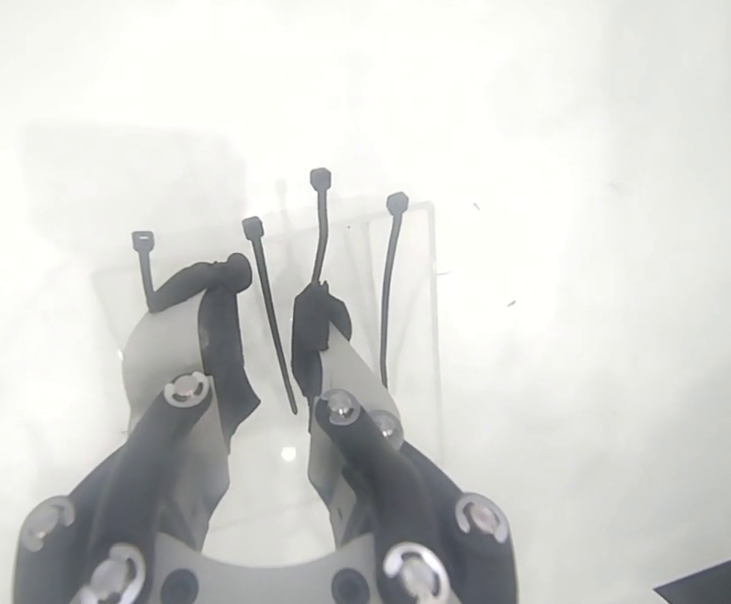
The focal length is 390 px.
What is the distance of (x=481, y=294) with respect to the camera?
183 mm

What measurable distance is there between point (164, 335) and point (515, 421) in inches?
6.91

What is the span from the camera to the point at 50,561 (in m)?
0.053

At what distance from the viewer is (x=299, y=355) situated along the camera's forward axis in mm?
120

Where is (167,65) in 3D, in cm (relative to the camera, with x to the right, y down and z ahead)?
(-6.2, -7.4, 11.3)

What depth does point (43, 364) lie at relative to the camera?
0.123 metres

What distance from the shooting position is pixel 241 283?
131 mm

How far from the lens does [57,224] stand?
11.3 centimetres

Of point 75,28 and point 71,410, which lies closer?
point 75,28

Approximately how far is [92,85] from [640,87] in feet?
0.643

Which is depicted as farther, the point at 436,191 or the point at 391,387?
the point at 391,387

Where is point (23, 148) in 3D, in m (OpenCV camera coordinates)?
(-0.106, -0.048, 0.103)

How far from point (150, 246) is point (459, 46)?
12.6cm

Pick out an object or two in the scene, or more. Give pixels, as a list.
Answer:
- clear plate (430, 340)

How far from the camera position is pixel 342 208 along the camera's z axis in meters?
0.148

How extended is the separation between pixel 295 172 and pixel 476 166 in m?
0.069

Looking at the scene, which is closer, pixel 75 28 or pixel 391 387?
pixel 75 28

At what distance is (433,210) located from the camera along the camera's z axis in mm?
162
